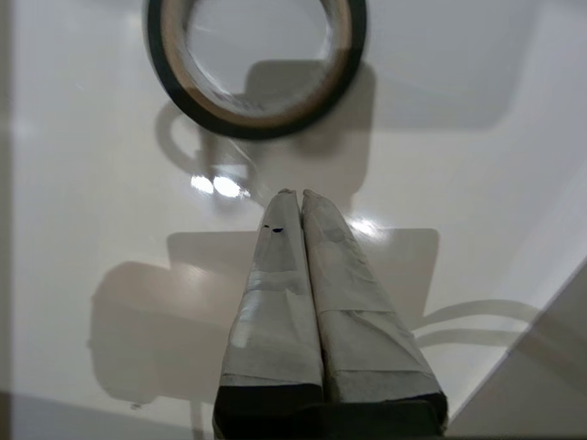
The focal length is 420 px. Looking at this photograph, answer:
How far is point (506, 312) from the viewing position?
19.9 cm

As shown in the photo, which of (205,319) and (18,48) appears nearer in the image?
(18,48)

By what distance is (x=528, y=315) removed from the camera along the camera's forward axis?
20.1cm

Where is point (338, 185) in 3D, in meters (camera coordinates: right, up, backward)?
(0.016, 0.013, -0.162)

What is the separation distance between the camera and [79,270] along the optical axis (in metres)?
0.168

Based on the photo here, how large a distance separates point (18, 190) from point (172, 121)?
6.5 centimetres

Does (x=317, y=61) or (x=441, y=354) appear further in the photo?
(x=441, y=354)

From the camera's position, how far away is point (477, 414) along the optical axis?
218 millimetres

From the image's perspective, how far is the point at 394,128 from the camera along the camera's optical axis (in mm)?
154

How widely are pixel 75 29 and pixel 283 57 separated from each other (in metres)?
0.065

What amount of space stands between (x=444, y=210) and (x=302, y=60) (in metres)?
0.081

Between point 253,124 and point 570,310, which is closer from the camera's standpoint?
point 253,124

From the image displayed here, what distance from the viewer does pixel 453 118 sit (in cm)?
15.4

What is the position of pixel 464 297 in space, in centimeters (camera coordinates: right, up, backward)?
(7.6, -3.5, -19.4)

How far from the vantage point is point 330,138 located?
0.503ft

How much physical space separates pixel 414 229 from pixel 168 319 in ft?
0.370

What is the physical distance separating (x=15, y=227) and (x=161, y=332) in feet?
0.247

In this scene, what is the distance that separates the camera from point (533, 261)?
0.610ft

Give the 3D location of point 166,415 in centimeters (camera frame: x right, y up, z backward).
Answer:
(-6.7, -10.3, -21.6)

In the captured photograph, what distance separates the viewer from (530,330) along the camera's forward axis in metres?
0.204
